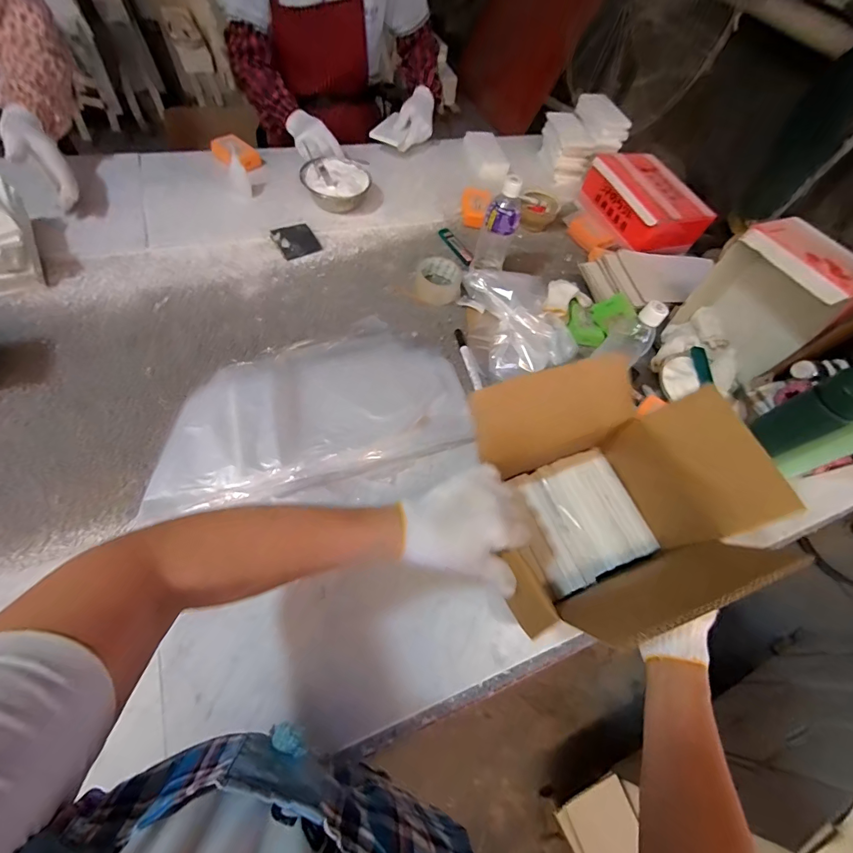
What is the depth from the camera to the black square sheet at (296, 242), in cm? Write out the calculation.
Edges: (277, 247), (316, 236)
True span parallel to the image plane: about 8.1 cm
Span in pixels = sqrt((316 - 277)^2 + (247 - 236)^2) = 41 px
Focal length: about 400 px
Depth = focal length * true span / span in pixels = 400 * 8.1 / 41 = 79.0 cm
